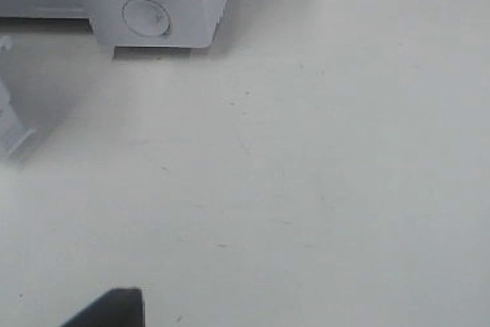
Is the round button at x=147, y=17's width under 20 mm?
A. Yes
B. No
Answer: B
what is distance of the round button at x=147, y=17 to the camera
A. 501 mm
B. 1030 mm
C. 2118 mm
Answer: A
